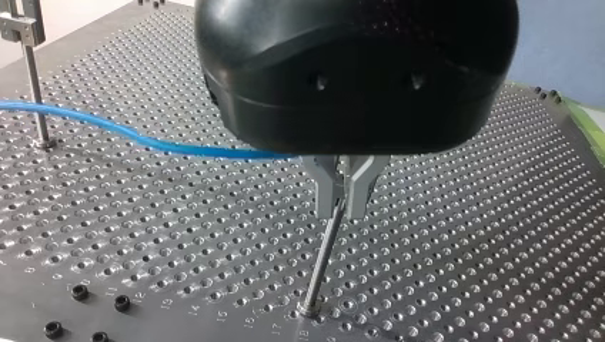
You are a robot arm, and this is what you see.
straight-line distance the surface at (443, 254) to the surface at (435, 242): 1.9 centimeters.
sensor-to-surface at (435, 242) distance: 42.5 centimeters.
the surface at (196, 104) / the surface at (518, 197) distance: 40.5 centimeters.
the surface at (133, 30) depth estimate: 69.5 centimeters.
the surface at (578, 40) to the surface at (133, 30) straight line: 77.4 centimeters.
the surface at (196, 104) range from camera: 54.3 centimeters.
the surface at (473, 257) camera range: 41.3 centimeters.
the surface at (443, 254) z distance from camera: 40.8 centimeters.
